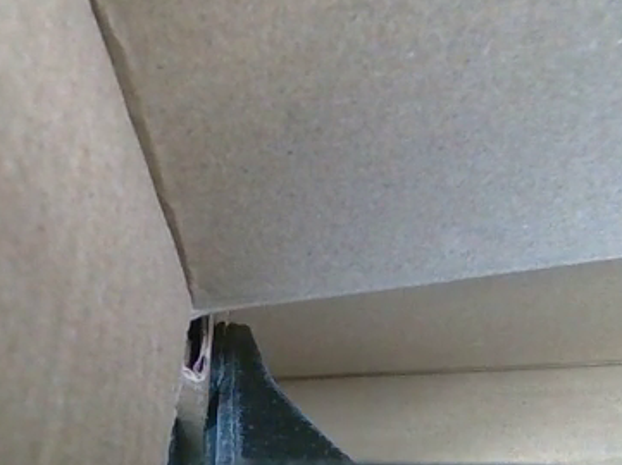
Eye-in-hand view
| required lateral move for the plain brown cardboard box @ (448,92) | right |
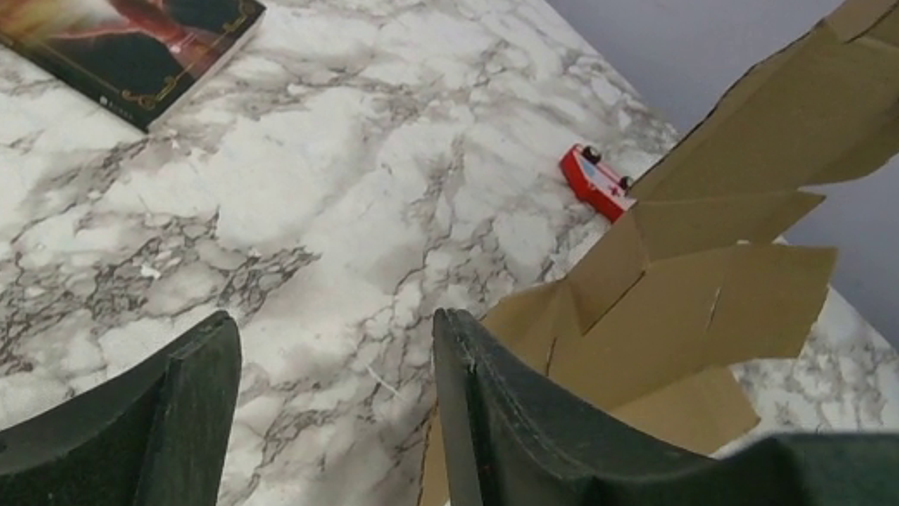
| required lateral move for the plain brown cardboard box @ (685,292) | right |
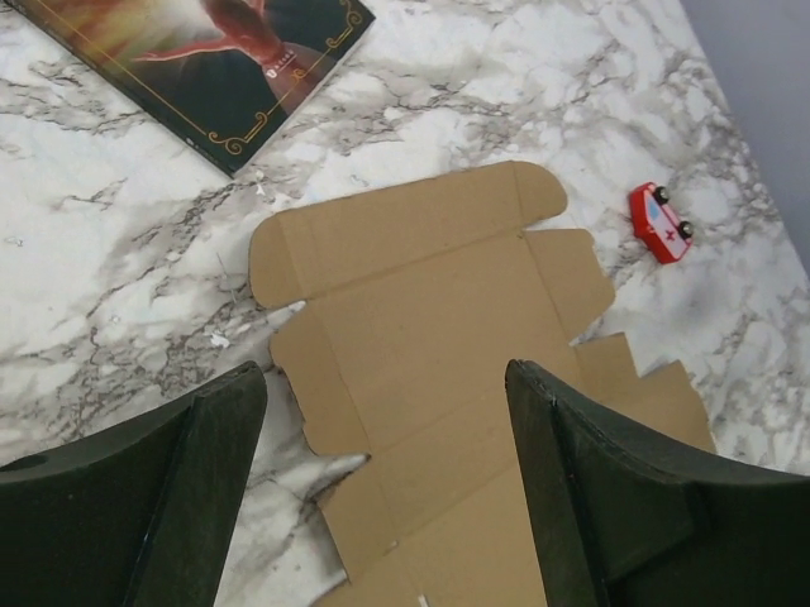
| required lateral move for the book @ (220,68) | left |
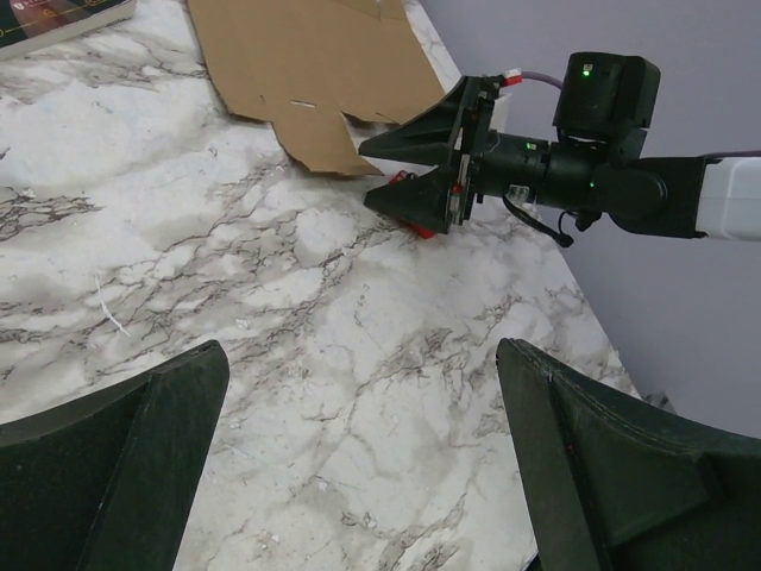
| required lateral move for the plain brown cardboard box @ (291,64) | left |
